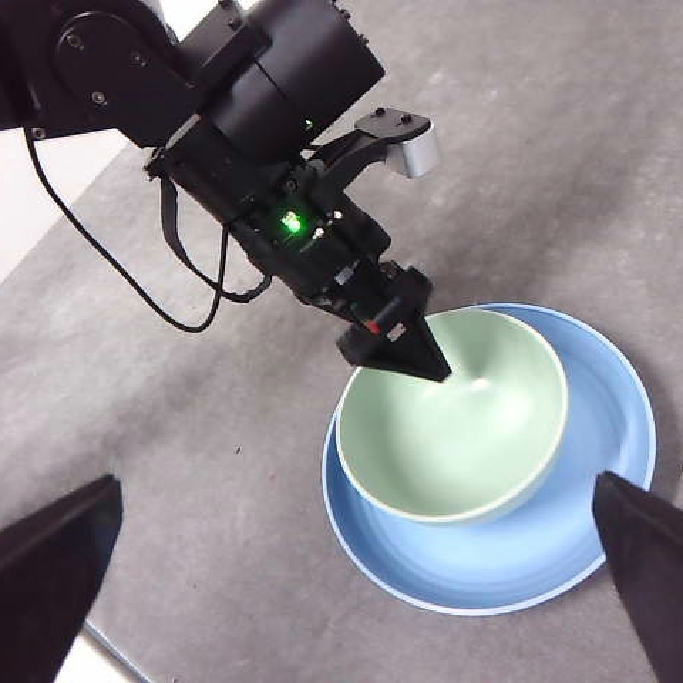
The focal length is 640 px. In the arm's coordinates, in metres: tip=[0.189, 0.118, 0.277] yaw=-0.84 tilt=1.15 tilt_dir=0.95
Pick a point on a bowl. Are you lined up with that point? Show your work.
Bowl: pixel (453, 419)
Going straight down, the gripper lands: below the picture
Error right in the picture ≈ -0.046 m
Error up in the picture ≈ 0.179 m
Picture right, in the arm's axes = (cos(yaw), sin(yaw)) = (cos(-0.84), sin(-0.84)) = (0.667, -0.745)
Picture up, in the arm's axes = (-sin(yaw), cos(yaw)) = (0.745, 0.667)
Move = error right × picture right + error up × picture up = -0.046 × (0.667, -0.745) + 0.179 × (0.745, 0.667) = (0.103, 0.154) m
Target = tip + move = (0.189, 0.118) + (0.103, 0.154) = (0.292, 0.272) m
Distance to move = √(0.103² + 0.154²) = 0.185 m
Lined up (within 0.02 m)? 0.185 ≥ 0.02, so no
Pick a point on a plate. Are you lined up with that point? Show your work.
Plate: pixel (548, 531)
Going straight down, the gripper lands: below the picture
Error right in the picture ≈ -0.002 m
Error up in the picture ≈ 0.098 m
Picture right, in the arm's axes = (cos(yaw), sin(yaw)) = (cos(-0.84), sin(-0.84)) = (0.667, -0.745)
Picture up, in the arm's axes = (-sin(yaw), cos(yaw)) = (0.745, 0.667)
Move = error right × picture right + error up × picture up = -0.002 × (0.667, -0.745) + 0.098 × (0.745, 0.667) = (0.072, 0.067) m
Target = tip + move = (0.189, 0.118) + (0.072, 0.067) = (0.261, 0.185) m
Distance to move = √(0.072² + 0.067²) = 0.098 m
Lined up (within 0.02 m)? 0.098 ≥ 0.02, so no
